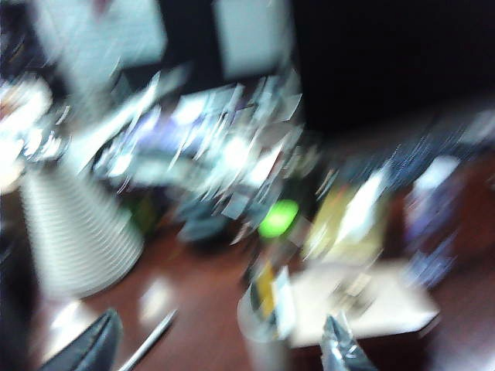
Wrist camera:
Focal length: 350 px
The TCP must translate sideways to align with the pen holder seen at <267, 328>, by 0.9 in to the right.
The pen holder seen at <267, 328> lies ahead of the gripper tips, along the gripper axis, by 7.5 in.
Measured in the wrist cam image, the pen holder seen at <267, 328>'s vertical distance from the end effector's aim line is 10.3 in down.
